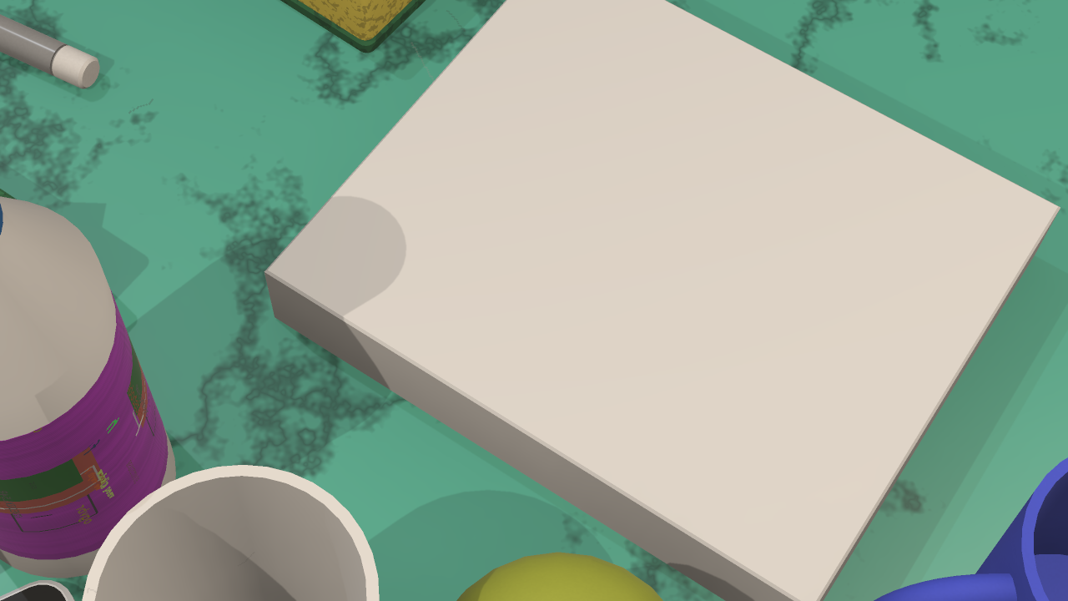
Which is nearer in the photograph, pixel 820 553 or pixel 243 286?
pixel 820 553

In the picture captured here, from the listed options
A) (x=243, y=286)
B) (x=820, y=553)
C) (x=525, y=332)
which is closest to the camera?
(x=820, y=553)

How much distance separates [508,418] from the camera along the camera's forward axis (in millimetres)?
482

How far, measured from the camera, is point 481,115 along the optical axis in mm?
537

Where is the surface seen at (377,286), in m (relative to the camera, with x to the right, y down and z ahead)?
(-0.048, -0.004, 0.504)

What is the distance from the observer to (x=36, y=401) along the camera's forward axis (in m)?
0.398

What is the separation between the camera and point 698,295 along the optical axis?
50.5cm

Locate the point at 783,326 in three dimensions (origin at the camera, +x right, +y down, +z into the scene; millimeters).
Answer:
(76, 8, 500)

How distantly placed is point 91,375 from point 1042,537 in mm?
271

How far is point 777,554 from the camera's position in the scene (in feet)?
1.520

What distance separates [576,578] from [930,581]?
91 millimetres

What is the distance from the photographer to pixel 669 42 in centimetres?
55.4

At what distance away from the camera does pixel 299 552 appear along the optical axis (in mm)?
434

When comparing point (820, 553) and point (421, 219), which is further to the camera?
point (421, 219)

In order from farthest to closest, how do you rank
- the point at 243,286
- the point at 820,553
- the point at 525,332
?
the point at 243,286 → the point at 525,332 → the point at 820,553

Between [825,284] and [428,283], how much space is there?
12.2 cm

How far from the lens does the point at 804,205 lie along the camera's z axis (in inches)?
20.55

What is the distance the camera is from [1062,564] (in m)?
0.491

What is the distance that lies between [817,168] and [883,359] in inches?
2.77

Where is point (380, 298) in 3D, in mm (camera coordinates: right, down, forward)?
(-46, -1, 502)

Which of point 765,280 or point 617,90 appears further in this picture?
point 617,90

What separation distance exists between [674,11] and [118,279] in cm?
20.5

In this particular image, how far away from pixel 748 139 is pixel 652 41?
0.163ft
